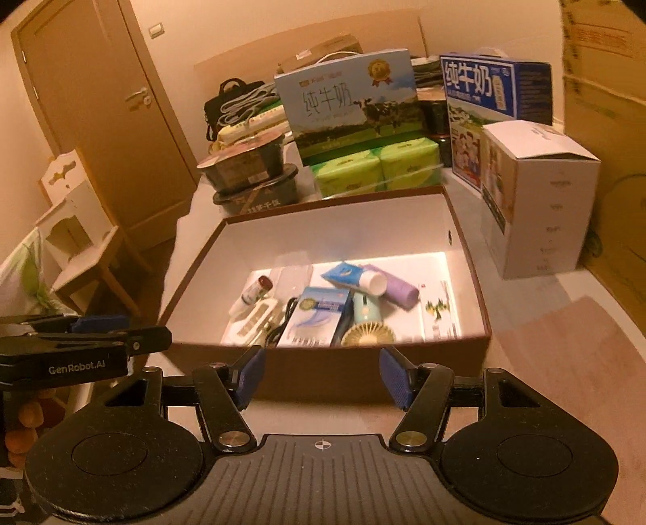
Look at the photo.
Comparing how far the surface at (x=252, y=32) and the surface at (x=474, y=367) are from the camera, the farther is the surface at (x=252, y=32).
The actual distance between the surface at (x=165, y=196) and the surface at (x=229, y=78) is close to 86.8 centimetres.
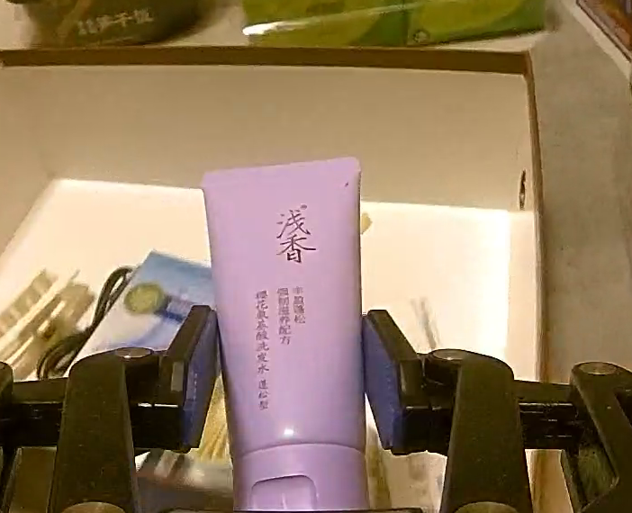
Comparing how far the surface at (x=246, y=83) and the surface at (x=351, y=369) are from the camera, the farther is the surface at (x=246, y=83).
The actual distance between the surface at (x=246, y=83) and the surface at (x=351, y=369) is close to 27.4 centimetres.
